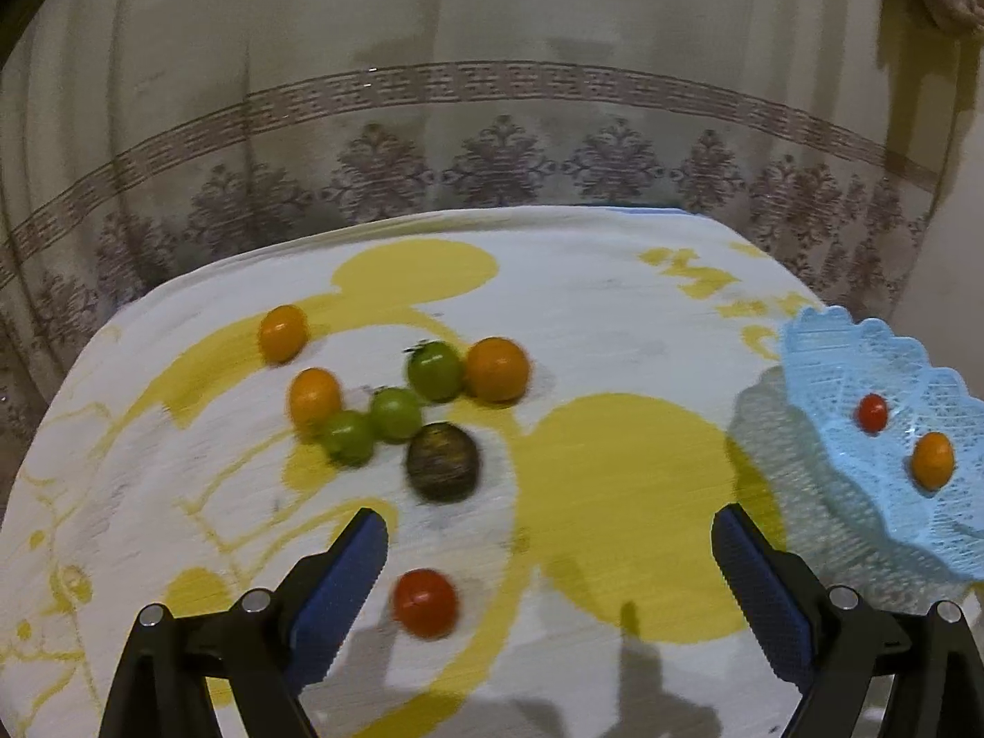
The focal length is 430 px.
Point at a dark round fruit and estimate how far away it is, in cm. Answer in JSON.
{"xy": [443, 458], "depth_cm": 19.5}
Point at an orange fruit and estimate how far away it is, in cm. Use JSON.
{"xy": [497, 367], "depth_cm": 23.8}
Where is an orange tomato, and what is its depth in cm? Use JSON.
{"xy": [282, 333], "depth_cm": 25.1}
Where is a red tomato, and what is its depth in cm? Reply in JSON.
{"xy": [424, 598], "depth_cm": 14.5}
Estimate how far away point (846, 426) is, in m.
0.237
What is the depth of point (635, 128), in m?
0.478
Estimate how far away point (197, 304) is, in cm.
29.9
